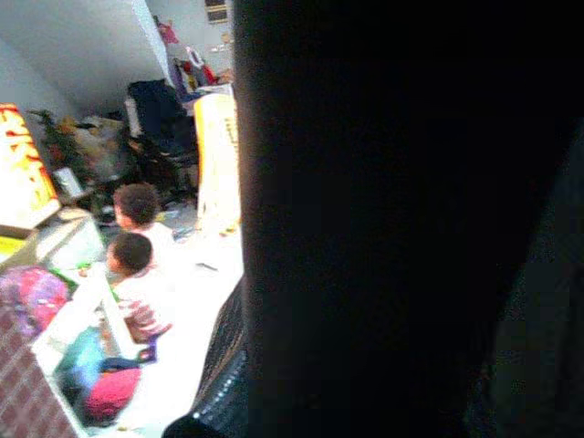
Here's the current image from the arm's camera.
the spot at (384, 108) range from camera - 58 mm.
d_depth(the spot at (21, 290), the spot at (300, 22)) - 786 mm.
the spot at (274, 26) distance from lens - 57 mm.
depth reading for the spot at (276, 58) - 58 mm.
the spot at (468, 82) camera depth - 56 mm.
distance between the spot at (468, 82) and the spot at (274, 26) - 30 mm.
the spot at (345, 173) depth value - 61 mm.
